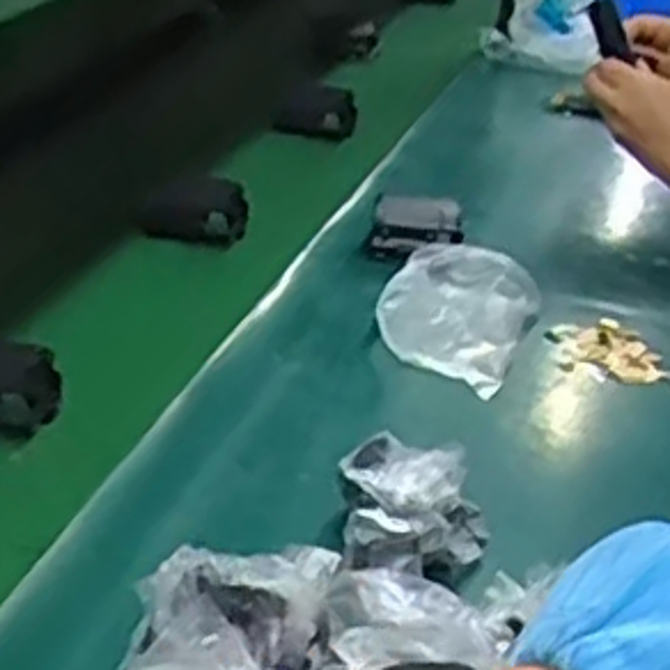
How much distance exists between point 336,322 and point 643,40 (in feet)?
1.56

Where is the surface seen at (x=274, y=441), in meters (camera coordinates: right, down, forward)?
(-0.036, 0.063, 0.753)

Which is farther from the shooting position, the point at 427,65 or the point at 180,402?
the point at 427,65

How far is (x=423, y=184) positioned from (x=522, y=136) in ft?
0.64

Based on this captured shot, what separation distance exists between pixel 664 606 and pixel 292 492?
433 millimetres

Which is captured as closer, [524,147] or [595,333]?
[595,333]

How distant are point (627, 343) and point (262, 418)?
0.28 metres

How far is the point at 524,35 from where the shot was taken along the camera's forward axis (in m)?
1.51

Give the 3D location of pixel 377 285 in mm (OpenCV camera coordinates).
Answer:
(31, -36, 955)

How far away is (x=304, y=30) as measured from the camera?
5.549ft

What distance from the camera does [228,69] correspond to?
1.68 metres

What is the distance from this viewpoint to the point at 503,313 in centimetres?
87.7

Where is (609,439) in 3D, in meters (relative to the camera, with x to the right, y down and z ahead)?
(0.170, 0.064, 0.787)

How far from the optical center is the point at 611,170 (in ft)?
4.16

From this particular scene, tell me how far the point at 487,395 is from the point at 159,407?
20.7cm

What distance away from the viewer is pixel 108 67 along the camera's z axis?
1.66 meters

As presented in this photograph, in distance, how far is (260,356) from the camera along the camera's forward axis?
809 mm

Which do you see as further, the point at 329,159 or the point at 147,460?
the point at 329,159

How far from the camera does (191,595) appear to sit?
50.5 cm

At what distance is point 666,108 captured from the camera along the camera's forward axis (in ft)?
3.53

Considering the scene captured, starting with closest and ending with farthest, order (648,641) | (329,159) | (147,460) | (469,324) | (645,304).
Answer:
1. (648,641)
2. (147,460)
3. (469,324)
4. (645,304)
5. (329,159)

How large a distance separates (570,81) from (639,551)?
1.13m

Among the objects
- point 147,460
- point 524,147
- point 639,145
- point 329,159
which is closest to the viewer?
point 147,460
